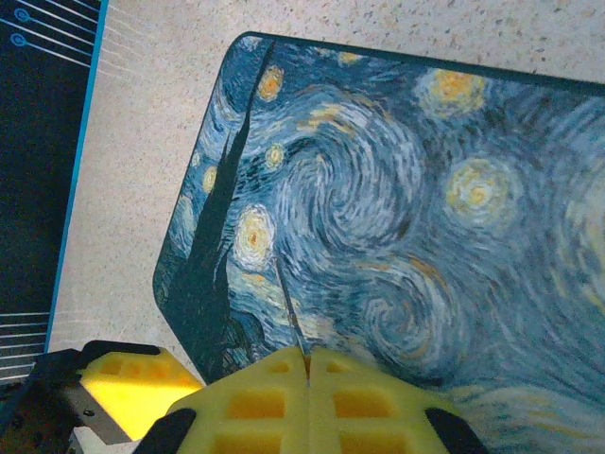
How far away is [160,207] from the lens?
13.99 inches

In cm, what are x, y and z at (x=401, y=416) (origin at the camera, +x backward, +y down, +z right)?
(-6.2, 3.1, 1.6)

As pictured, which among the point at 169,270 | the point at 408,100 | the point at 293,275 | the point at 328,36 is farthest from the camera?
the point at 328,36

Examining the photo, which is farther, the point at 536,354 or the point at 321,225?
the point at 321,225

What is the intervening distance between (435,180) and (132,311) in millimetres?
366

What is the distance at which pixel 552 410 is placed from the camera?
65 mm

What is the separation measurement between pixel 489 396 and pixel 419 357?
0.016 metres

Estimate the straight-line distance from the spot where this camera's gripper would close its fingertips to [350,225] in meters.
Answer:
0.038

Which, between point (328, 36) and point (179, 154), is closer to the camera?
point (328, 36)

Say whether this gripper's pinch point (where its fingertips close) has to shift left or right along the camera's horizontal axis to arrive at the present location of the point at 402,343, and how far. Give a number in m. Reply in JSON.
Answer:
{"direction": "right", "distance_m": 0.022}

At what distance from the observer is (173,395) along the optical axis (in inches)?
7.37

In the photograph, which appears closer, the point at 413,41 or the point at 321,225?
the point at 321,225

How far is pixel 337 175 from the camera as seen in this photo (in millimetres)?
105

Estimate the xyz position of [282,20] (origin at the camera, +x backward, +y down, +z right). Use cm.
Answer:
(-25.4, -14.5, -1.5)

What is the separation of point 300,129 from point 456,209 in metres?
0.058

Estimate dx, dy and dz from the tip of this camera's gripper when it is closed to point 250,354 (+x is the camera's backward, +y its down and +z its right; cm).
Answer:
(-3.1, 0.7, -1.9)

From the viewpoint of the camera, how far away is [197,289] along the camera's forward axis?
0.152 m

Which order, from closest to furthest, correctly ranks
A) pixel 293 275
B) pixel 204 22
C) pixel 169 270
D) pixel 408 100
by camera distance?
pixel 408 100 < pixel 293 275 < pixel 169 270 < pixel 204 22

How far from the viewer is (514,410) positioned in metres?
0.069

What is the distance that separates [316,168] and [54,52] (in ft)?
2.232

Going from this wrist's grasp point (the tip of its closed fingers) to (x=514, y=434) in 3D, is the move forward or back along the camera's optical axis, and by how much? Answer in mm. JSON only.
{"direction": "back", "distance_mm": 24}

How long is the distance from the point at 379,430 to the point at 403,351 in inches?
1.18

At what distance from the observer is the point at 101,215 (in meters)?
0.473

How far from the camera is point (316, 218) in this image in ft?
0.359

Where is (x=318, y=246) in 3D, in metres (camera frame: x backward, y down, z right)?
(-0.108, 0.005, 0.004)

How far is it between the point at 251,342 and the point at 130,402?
0.109m

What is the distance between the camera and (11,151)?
1.879 feet
